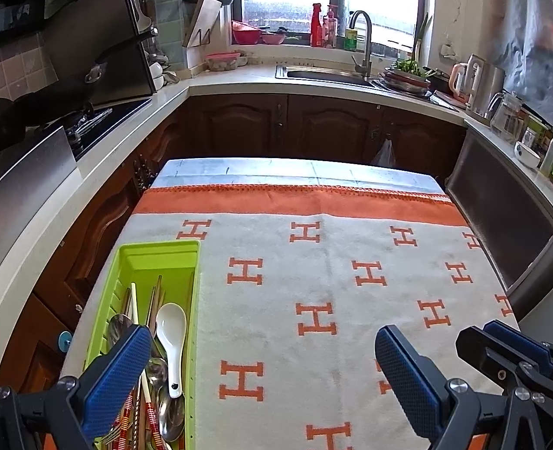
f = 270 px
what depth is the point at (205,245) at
38.6 centimetres
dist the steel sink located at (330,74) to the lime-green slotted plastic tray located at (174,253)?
116.7 centimetres
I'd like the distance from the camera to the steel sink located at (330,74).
112.0 centimetres
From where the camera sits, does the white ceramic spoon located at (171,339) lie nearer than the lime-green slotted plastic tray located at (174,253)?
yes
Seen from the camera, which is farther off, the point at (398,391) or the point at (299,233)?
the point at (299,233)
